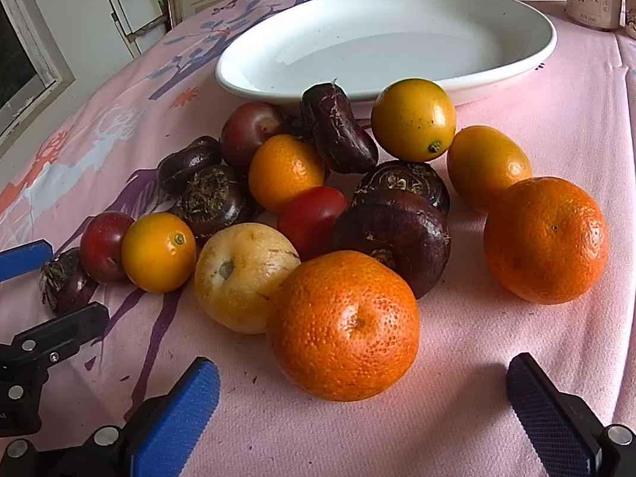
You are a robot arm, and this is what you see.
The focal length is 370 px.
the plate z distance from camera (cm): 27.9
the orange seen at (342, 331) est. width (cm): 4.4
